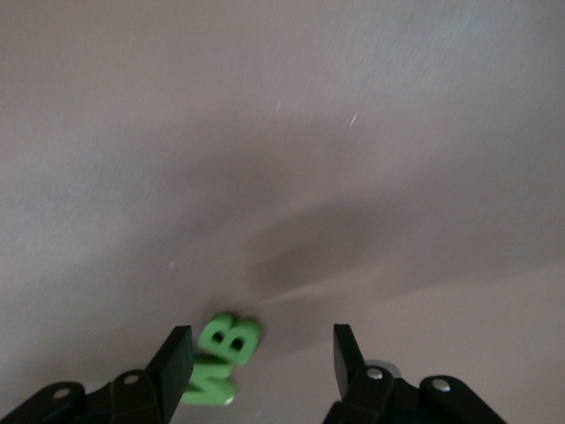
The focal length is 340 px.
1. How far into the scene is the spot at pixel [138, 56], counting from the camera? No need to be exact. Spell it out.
one hundred sixty-two millimetres
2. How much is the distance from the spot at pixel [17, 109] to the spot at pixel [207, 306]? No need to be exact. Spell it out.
one hundred forty-two millimetres
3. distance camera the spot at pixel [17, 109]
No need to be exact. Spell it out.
one hundred seventy-one millimetres
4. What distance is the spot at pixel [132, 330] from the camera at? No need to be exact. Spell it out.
two hundred five millimetres
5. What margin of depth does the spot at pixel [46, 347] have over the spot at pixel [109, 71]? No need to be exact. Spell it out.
forty-six millimetres
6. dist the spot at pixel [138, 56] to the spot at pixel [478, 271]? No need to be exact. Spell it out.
two hundred seven millimetres
